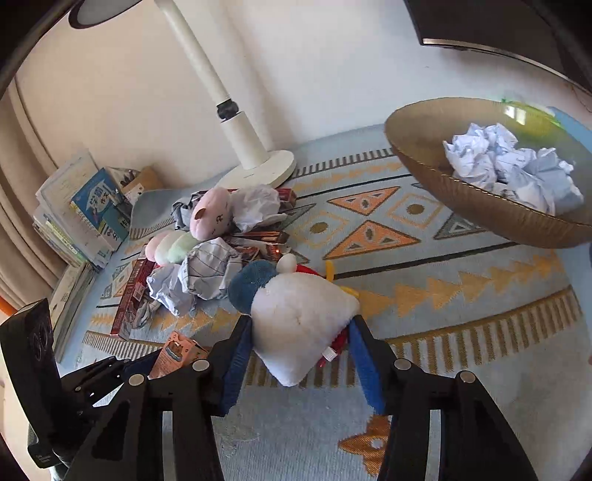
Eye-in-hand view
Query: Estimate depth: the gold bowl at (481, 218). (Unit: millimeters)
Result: Roughly 112 millimeters
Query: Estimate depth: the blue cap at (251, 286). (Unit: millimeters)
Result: Roughly 143 millimeters
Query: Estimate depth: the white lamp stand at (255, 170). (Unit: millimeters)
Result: Roughly 360 millimeters
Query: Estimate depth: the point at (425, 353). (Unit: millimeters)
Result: Roughly 120 millimeters
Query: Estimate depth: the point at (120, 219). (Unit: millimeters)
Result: Roughly 514 millimeters
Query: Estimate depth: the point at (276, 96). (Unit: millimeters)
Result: Roughly 334 millimeters
